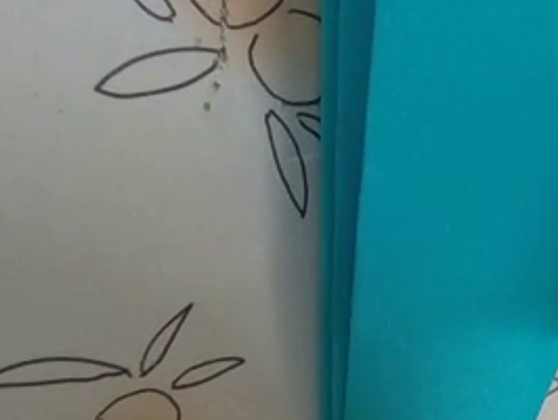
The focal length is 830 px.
<question>Guess how far the spot at pixel [384, 244] is from the lens. [cm] Round it.</question>
<answer>8 cm</answer>
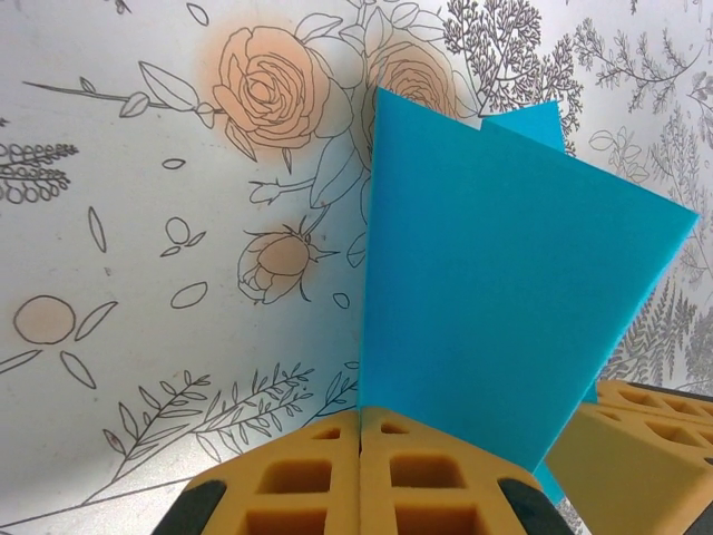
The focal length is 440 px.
<question>Guess how far the spot at pixel [451, 347] is from the lens. [cm] Round it.</question>
<answer>10 cm</answer>
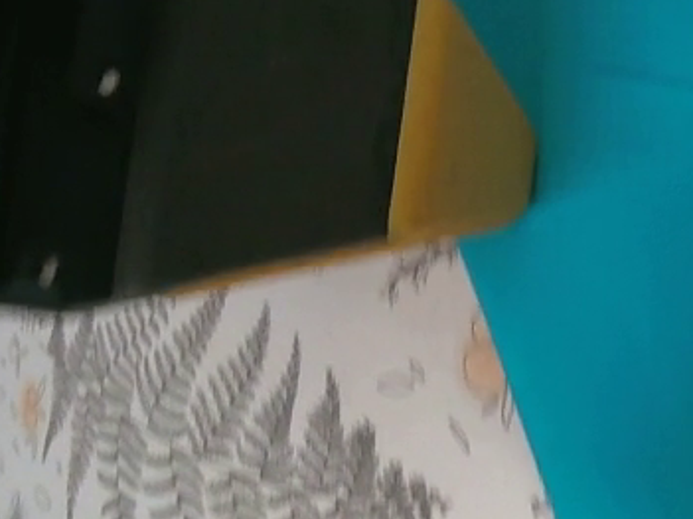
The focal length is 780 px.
<question>Guess how far the spot at pixel [46, 478] is from the lens. [cm] Round it.</question>
<answer>25 cm</answer>
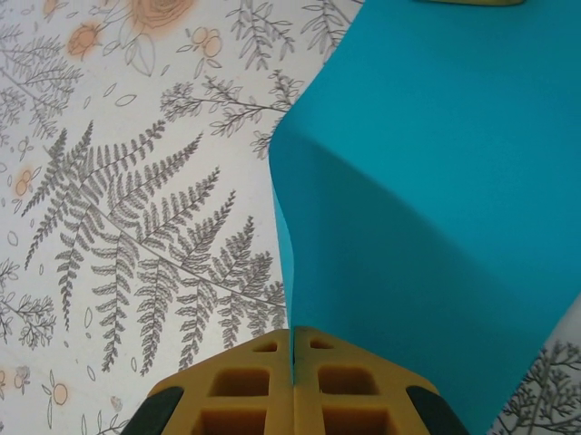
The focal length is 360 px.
<question>Guess how far the spot at pixel [340, 120] is from the lens. [cm] Round it.</question>
<answer>10 cm</answer>
